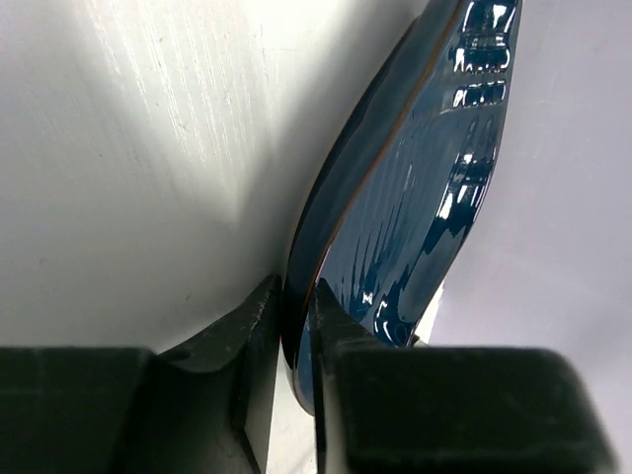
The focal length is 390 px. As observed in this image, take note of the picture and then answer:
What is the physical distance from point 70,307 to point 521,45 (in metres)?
0.299

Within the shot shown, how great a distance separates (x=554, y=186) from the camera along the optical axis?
0.977ft

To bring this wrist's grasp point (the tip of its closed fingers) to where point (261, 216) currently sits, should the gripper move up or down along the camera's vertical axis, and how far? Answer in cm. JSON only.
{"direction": "up", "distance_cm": 2.5}

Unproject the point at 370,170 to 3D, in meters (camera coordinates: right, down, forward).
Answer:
(0.019, -0.021, 0.116)

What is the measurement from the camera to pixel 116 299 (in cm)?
9.9

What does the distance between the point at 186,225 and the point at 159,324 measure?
0.104 ft

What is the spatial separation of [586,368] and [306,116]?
1.353ft

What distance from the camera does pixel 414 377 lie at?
0.107 feet

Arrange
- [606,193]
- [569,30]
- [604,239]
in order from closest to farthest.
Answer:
[569,30] < [606,193] < [604,239]

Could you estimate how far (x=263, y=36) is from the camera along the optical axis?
0.099 metres

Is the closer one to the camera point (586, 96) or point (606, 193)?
point (586, 96)

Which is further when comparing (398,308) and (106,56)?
(398,308)

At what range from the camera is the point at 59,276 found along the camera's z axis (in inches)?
3.37

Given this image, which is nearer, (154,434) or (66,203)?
(154,434)

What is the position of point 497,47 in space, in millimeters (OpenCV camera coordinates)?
(76, -78, 154)

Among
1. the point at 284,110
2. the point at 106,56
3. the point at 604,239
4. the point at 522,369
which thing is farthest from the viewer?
the point at 604,239

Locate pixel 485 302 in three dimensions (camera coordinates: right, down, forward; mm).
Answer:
(194, 68, 422)

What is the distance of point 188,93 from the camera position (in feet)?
0.297

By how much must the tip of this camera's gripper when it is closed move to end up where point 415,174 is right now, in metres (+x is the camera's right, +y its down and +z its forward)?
(0.053, -0.046, 0.022)

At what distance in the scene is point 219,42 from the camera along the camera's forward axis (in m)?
0.091

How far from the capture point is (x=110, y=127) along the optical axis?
3.17 inches

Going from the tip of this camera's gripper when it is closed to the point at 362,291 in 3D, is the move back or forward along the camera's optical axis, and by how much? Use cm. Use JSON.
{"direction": "forward", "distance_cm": 3.9}

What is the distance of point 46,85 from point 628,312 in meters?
0.413

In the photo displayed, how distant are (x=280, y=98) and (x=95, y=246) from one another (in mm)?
64

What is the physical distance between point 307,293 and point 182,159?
5.5 cm

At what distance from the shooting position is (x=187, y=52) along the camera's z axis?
8.6 centimetres

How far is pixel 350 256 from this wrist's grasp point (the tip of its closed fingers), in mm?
30
